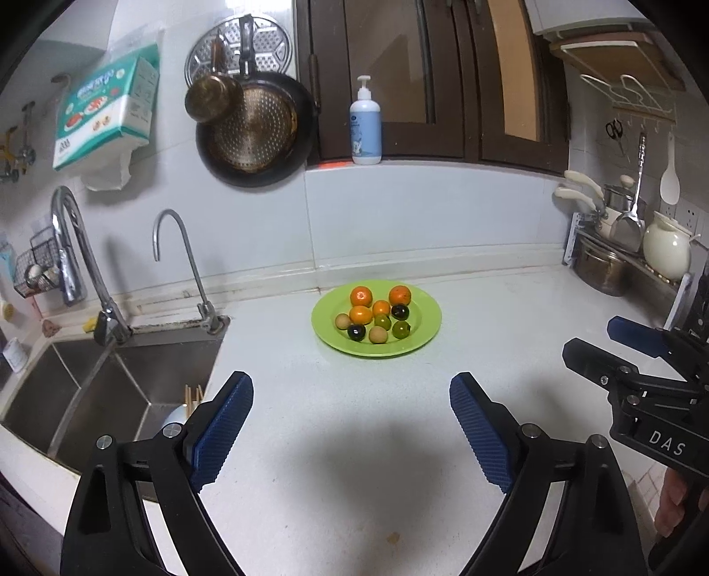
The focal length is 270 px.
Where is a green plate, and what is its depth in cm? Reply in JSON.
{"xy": [424, 313], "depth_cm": 45.9}
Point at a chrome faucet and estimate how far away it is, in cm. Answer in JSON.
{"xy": [119, 331], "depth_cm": 46.0}
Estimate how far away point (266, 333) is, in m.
0.457
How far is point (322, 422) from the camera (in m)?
0.301
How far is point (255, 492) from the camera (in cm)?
22.0
